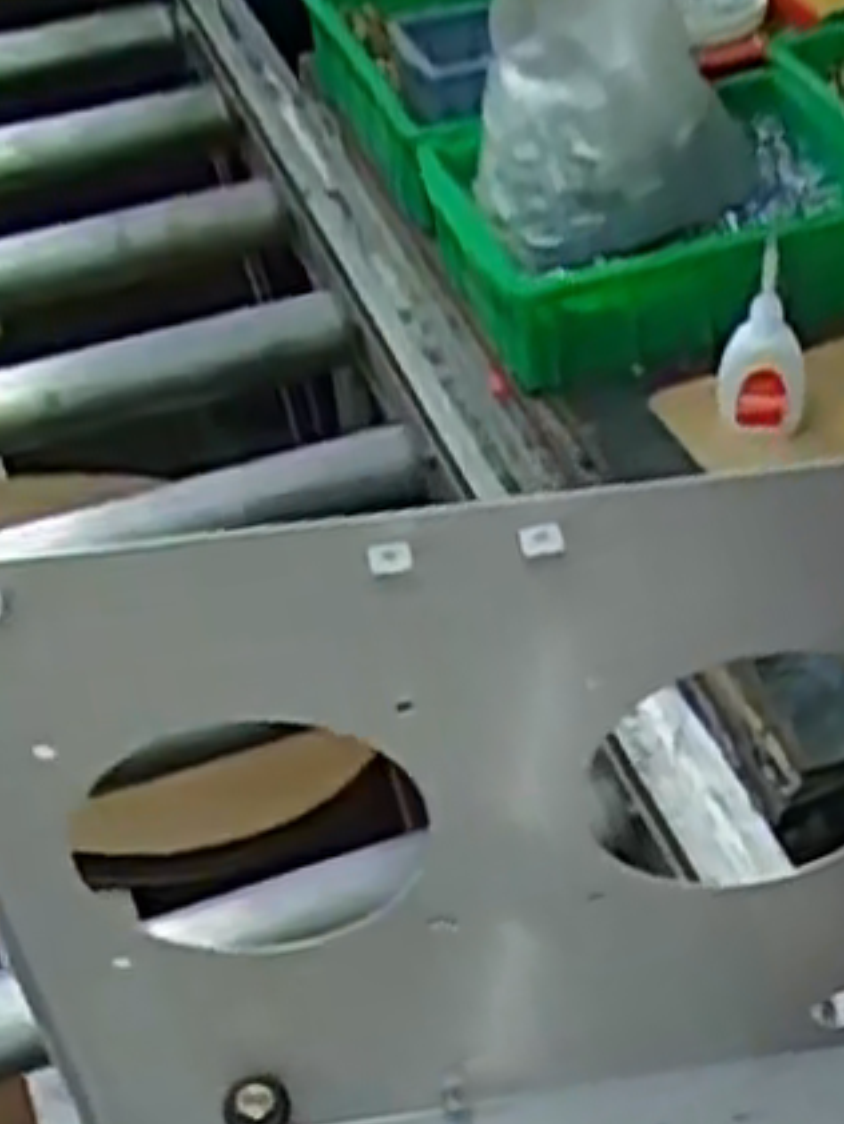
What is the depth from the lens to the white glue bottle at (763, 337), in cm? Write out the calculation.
Opposite edges: (770, 236), (770, 435)
Physical size parallel to the image plane ≈ 10.3 cm
Size in the image = 435 - 236 = 199 px
Focal length ≈ 1790 px
Depth = focal length · physical size / size in the image = 1790 · 10.3 / 199 = 92.6 cm
